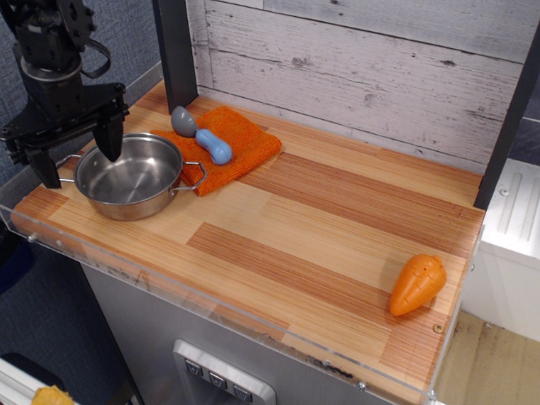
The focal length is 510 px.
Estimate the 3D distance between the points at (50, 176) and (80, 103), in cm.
6.8
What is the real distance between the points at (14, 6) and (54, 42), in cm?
3.8
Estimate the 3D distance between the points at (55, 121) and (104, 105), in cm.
4.7
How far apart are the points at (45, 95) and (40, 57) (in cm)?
3.0
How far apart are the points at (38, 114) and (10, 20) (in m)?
0.076
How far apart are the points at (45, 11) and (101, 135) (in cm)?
12.5
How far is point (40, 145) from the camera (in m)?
0.395
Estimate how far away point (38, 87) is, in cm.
37.1
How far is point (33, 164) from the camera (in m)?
0.394
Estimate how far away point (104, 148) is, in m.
0.459
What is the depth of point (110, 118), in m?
0.421
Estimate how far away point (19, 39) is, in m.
0.340
